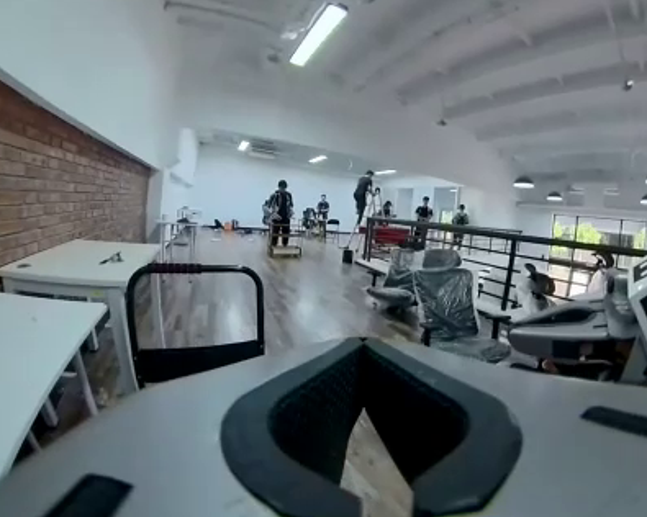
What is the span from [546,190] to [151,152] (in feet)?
23.759

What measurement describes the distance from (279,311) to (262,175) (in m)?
4.141

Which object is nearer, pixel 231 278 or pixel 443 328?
pixel 443 328

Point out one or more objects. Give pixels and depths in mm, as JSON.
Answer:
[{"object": "cart handle", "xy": [197, 296], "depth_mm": 2670}]

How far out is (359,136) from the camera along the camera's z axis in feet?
13.543

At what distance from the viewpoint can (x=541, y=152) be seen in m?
4.197

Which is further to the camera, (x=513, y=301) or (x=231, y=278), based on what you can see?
(x=231, y=278)

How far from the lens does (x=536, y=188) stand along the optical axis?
14.038ft

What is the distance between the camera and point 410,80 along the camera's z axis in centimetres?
363.1

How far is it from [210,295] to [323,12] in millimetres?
3078

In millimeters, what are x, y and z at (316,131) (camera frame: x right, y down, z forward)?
(-148, -2120, 3824)

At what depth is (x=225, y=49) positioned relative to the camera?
9.190 feet

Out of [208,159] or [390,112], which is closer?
[390,112]

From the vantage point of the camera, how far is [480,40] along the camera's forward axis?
212.5 centimetres

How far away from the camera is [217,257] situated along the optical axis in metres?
4.421

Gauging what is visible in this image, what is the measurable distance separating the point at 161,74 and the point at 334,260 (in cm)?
419.4

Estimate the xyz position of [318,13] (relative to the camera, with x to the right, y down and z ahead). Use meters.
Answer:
(-0.113, -2.093, 1.538)

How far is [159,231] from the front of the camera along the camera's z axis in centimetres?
322.6
